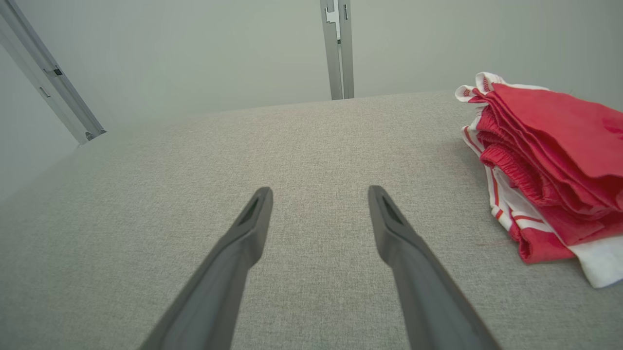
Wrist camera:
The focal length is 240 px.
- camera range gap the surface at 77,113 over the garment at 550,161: 69.6 centimeters
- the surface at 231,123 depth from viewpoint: 45.1 centimeters
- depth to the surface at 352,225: 22.9 centimeters
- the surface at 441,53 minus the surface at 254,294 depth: 46.2 centimeters
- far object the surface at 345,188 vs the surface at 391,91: The surface at 391,91
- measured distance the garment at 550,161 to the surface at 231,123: 43.7 centimeters
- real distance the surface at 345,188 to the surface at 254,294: 13.5 centimeters
